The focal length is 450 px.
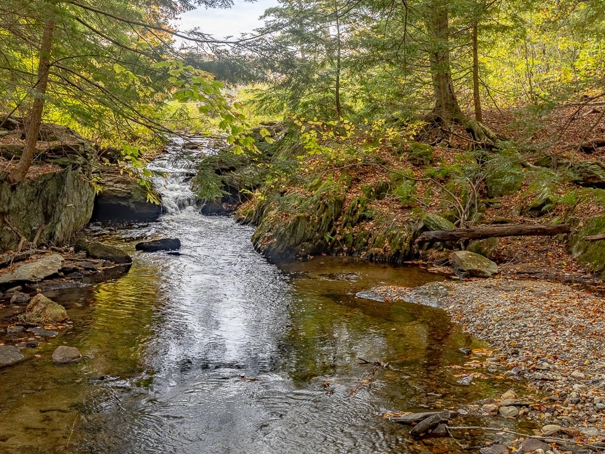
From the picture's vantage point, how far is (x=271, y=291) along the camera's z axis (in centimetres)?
1029

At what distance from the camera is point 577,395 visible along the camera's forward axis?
523 centimetres

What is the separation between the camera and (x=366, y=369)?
641 centimetres

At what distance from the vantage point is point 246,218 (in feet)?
60.3

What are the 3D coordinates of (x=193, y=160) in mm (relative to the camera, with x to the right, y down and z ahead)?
(-1589, -969, 6354)

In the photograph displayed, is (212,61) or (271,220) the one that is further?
(271,220)

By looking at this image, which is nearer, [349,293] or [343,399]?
[343,399]

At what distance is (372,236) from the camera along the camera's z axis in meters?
13.4

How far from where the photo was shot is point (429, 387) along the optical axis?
5.80m

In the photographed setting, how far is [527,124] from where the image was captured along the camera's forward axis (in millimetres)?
9258

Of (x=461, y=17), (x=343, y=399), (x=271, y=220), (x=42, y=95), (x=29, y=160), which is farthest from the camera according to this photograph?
(x=271, y=220)

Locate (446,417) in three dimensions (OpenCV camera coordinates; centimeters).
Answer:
(147, 197, 493)

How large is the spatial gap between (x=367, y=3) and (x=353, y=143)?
7.69 m

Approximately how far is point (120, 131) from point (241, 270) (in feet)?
19.3

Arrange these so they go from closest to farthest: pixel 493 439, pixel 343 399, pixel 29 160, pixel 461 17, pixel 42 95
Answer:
pixel 493 439 < pixel 343 399 < pixel 42 95 < pixel 461 17 < pixel 29 160

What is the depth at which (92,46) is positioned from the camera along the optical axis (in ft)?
25.7

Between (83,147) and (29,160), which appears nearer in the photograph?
(29,160)

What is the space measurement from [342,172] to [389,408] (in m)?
10.7

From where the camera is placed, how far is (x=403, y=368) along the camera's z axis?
21.0 feet

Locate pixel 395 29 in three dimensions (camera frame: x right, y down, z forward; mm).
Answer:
(3069, -6597, 15069)

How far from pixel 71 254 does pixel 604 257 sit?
1259cm

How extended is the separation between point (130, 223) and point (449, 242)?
11.7 meters

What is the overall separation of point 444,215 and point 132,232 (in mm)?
10548
